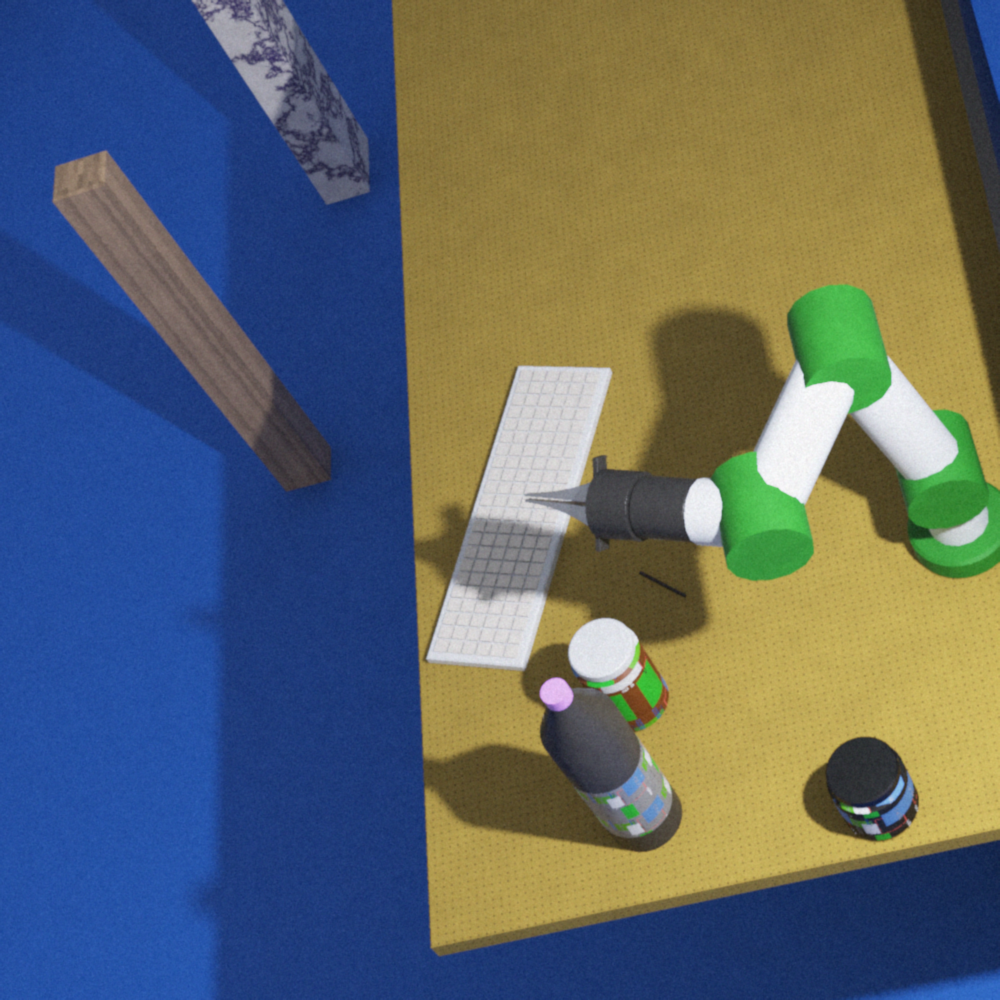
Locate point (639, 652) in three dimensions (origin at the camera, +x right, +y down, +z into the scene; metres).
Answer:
(0.157, 0.172, 2.628)

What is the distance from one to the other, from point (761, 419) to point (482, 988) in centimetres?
106.0

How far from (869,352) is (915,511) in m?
0.286

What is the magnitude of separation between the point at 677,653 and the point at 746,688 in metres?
0.102

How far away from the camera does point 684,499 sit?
2.393 meters

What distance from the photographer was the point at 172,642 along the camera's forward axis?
4.019 meters

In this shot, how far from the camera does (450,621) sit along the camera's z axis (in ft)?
9.419

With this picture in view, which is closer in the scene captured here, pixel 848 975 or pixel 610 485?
pixel 610 485

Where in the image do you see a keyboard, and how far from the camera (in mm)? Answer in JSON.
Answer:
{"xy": [513, 528], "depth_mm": 2916}

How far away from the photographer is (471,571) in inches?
114.31

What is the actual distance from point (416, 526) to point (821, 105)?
0.788 m

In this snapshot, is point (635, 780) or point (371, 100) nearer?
point (635, 780)

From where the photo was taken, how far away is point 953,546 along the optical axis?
8.702 ft

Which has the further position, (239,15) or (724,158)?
(239,15)

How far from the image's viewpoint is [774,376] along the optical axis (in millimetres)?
2914

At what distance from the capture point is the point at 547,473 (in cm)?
293.9

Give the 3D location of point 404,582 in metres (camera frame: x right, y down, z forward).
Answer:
(-0.160, 0.138, 3.909)

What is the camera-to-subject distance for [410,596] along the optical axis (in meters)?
3.889
